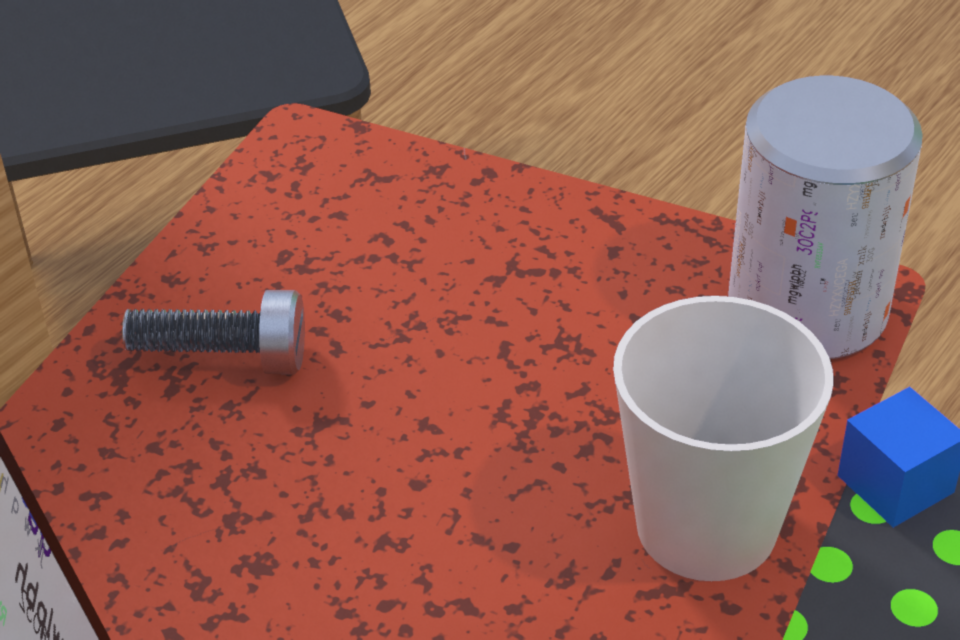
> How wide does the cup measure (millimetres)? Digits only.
76
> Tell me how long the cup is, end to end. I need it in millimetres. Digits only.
112
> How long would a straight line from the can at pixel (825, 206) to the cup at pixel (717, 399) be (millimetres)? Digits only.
93
